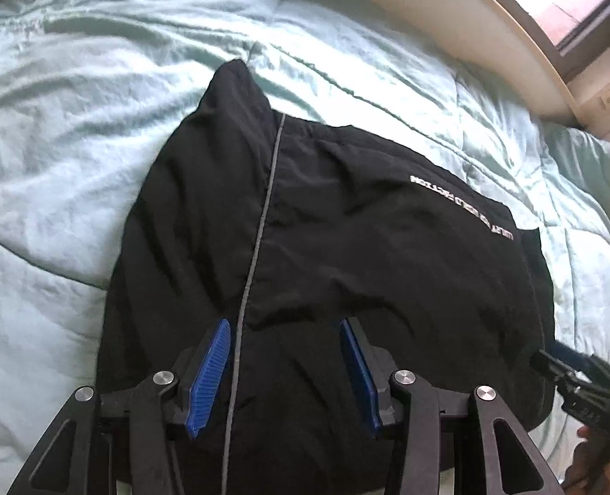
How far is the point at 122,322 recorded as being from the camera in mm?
133

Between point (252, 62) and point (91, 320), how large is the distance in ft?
1.00

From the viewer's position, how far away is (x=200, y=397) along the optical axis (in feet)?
0.23

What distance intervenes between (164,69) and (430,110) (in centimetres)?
40.2

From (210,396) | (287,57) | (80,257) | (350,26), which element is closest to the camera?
(210,396)

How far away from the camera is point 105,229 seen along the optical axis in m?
0.17

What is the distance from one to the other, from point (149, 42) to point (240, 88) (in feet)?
0.53

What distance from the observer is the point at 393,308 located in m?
0.18

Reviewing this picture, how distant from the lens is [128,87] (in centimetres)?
19.5

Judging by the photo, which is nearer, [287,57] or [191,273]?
[191,273]

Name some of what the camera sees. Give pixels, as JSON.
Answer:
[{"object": "black garment", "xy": [362, 267]}, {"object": "pale green quilt", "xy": [43, 143]}, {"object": "pillow", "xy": [588, 166]}]

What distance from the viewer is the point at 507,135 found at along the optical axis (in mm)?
477

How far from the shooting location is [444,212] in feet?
0.71

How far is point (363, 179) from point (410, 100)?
0.28 metres

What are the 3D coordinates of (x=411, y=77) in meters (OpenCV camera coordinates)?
(0.194, -0.300, 0.403)

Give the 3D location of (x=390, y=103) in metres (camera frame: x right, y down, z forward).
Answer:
(0.127, -0.210, 0.357)

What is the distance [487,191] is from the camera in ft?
1.31
